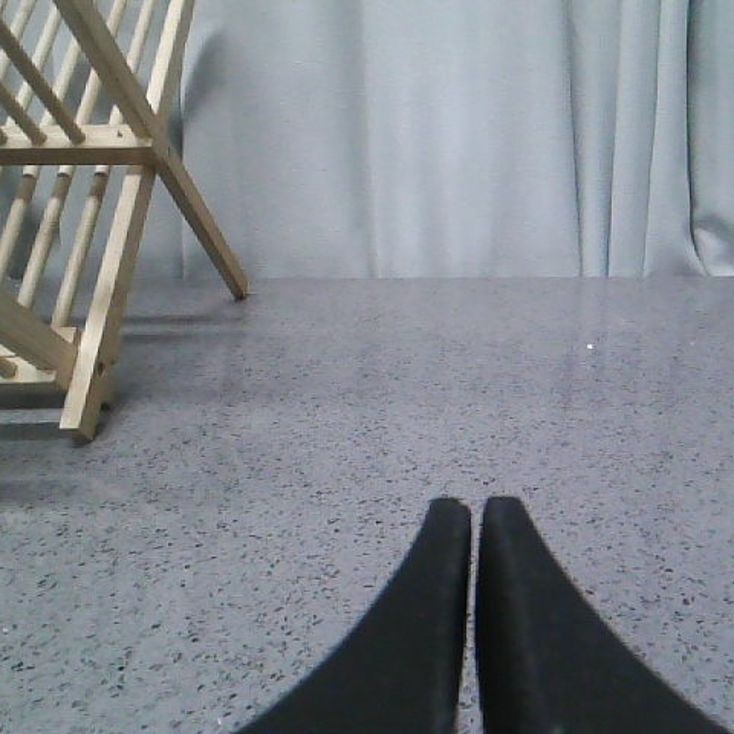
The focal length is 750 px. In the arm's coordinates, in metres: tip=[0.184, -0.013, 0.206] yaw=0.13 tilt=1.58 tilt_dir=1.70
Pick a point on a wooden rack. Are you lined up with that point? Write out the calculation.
Wooden rack: at (49, 347)
Where the gripper would land if lowered straight down: below the image
Error right in the image ≈ -0.204 m
Error up in the image ≈ 0.251 m
Image right, in the arm's axes = (cos(yaw), sin(yaw)) = (cos(0.13), sin(0.13)) = (0.992, 0.130)
Image up, in the arm's axes = (-sin(yaw), cos(yaw)) = (-0.130, 0.992)
Move = error right × image right + error up × image up = -0.204 × (0.992, 0.130) + 0.251 × (-0.130, 0.992) = (-0.235, 0.222) m
Goal = tip + move = (0.184, -0.013) + (-0.235, 0.222) = (-0.051, 0.209) m
Distance to move = √((-0.235)² + 0.222²) = 0.323 m
Lined up (within 0.02 m)? 0.323 ≥ 0.02, so no
